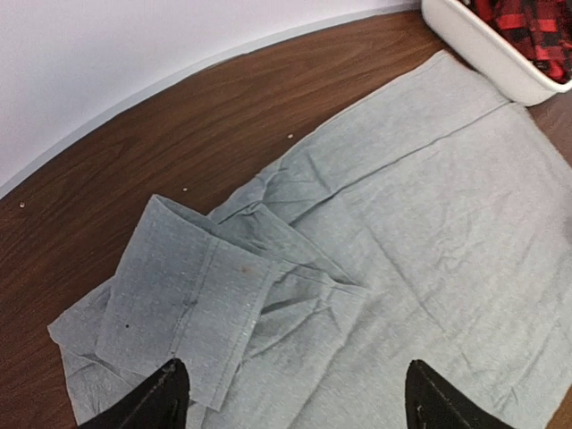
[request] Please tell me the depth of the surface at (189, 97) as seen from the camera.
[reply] 29.2 cm
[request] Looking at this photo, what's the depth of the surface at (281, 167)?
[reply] 26.9 cm
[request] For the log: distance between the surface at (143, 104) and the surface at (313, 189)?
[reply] 21.2 cm
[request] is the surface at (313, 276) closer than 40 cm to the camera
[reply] yes
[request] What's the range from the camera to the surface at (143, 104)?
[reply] 28.8 cm
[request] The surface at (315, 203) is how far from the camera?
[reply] 25.8 cm
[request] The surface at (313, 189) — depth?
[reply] 26.2 cm
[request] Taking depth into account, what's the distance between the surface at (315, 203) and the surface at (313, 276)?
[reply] 6.4 cm
